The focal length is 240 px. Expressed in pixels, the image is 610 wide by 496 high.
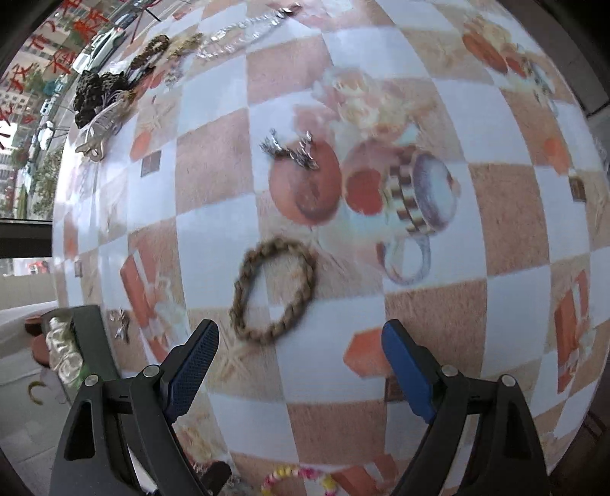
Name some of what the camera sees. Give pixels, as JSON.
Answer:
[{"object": "braided brown bracelet", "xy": [275, 290]}]

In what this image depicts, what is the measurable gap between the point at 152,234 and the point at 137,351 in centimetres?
11.2

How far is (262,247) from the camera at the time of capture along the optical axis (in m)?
0.130

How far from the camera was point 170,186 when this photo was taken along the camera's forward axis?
151 millimetres

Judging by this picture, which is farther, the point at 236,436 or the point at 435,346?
the point at 236,436

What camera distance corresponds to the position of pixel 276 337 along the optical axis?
133 mm

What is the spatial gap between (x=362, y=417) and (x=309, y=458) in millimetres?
60

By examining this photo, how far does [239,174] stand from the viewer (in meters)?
0.137

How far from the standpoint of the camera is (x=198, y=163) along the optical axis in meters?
0.145

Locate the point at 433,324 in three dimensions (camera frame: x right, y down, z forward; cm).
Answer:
(7.5, 3.6, 11.1)

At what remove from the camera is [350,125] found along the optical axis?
119 mm

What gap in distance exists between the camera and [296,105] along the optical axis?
4.99 inches

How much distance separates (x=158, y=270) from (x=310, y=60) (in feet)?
0.632

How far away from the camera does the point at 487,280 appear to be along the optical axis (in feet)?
0.335

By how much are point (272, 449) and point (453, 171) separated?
0.748 ft

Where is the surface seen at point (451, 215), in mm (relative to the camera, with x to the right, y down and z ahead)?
(83, -24, 107)

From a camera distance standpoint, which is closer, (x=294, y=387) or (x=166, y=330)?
(x=294, y=387)

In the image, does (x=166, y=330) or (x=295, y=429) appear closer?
(x=295, y=429)
